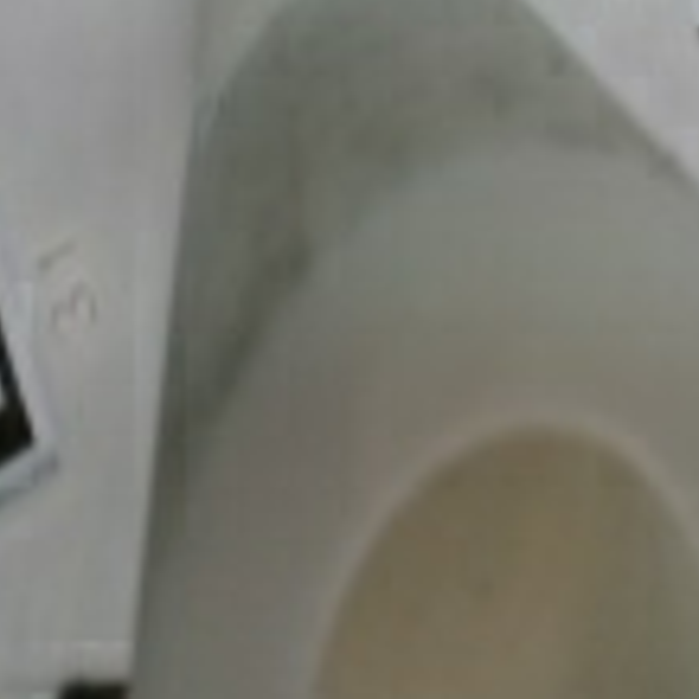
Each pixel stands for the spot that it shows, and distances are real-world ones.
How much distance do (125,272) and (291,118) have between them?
7.9 cm

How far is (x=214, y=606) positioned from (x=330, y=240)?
13mm

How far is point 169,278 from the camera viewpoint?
0.15 meters

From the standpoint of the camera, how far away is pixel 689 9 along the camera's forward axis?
145mm

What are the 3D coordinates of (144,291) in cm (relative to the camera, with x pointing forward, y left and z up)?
(14.9, 3.0, 0.5)

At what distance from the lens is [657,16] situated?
0.14 meters

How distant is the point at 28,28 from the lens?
140mm

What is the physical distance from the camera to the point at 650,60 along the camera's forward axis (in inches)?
5.76

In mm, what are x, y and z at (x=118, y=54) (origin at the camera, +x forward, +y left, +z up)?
(141, 32, 23)

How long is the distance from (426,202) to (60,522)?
11.2 cm

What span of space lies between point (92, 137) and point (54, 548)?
3.7cm

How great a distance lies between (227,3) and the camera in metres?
0.14

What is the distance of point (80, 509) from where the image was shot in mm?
156

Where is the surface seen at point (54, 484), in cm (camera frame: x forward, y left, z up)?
(15.5, 4.4, -1.1)

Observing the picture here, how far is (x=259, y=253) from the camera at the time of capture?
0.208ft

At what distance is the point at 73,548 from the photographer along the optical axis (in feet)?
0.52
